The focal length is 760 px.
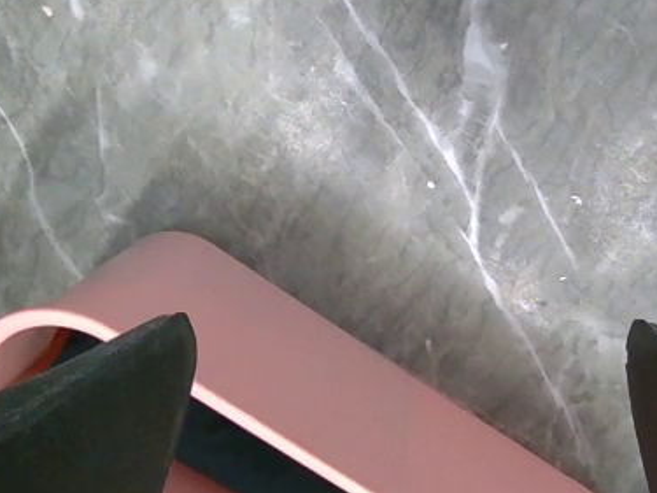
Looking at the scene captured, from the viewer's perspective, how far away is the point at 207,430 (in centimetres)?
23.7

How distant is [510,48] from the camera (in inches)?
9.22

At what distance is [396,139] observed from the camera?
0.254 meters

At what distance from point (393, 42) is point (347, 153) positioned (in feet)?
0.132

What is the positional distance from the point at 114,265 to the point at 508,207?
0.129m

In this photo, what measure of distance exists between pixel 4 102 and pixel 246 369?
134mm

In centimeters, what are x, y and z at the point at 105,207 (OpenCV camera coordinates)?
(-7.8, -1.4, 28.6)

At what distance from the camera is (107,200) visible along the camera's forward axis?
284 mm

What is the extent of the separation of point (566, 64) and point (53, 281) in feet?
0.669

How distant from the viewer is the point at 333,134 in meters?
0.257

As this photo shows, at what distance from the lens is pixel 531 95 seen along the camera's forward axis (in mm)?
238

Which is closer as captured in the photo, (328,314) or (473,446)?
(473,446)

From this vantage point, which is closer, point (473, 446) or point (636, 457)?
point (473, 446)

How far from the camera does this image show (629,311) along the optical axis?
26.1cm

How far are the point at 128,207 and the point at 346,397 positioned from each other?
107 millimetres

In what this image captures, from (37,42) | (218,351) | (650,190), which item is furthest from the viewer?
(37,42)

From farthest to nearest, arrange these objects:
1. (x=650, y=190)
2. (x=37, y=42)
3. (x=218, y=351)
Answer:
(x=37, y=42), (x=650, y=190), (x=218, y=351)

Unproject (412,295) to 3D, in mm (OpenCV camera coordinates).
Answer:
(31, 18, 276)

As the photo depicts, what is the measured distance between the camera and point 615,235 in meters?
0.251

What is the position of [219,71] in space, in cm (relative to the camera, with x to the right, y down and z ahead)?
(-3.5, -5.8, 25.7)

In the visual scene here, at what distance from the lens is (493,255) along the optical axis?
26.3cm

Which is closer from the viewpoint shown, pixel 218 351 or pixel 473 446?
pixel 218 351

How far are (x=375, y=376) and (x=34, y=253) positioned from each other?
13.7 centimetres
